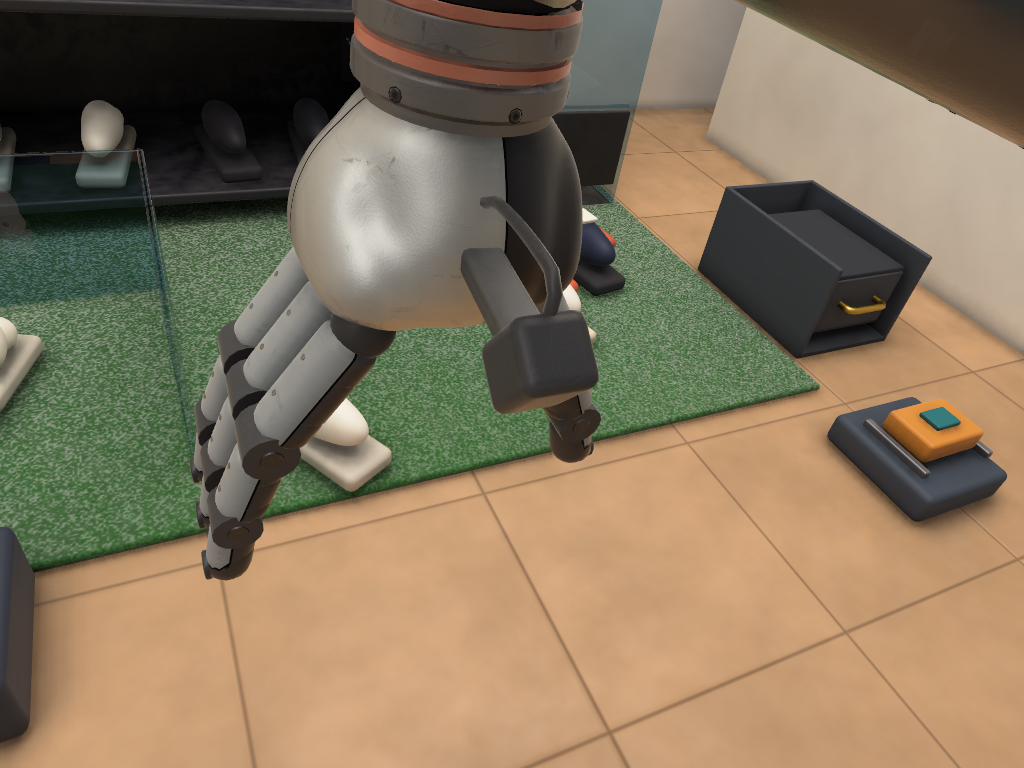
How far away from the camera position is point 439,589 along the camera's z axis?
0.804 metres

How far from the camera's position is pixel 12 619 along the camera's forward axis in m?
0.636

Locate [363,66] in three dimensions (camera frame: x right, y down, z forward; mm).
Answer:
(-37, -80, 181)

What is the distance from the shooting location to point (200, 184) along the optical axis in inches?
50.13

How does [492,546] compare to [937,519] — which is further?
[937,519]

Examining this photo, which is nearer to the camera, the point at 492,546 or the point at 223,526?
the point at 223,526

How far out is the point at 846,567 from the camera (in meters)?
0.910

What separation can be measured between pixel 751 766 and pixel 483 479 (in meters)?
0.436

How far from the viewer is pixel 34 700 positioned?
657 millimetres

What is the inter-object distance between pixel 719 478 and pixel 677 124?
143.7 cm

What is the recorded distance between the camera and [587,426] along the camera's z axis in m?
0.309

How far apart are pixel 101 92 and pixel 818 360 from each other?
1.462 metres

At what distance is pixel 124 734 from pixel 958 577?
3.152 ft

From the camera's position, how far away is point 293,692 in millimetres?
695

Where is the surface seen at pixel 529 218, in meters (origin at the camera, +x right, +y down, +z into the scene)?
(0.005, -0.045, 0.198)

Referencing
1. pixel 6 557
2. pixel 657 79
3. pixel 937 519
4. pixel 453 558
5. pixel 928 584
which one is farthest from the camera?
pixel 657 79

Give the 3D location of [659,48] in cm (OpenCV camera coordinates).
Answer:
(42.1, -95.8, 206.3)

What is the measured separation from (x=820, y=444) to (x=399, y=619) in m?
0.685

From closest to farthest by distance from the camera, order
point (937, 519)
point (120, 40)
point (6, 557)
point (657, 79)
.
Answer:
point (6, 557) → point (937, 519) → point (120, 40) → point (657, 79)

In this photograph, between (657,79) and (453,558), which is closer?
(453,558)

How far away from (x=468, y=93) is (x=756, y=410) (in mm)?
1040

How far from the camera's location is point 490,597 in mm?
806

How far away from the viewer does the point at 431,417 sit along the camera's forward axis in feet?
3.274
